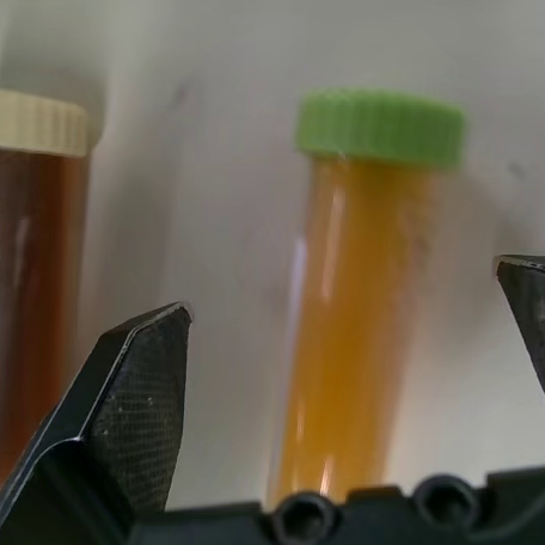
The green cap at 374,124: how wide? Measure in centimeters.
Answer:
Just about 1.2 cm.
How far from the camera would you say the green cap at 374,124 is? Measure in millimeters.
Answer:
Approximately 85 mm.
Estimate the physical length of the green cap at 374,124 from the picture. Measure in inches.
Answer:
My estimate is 1.3 in.
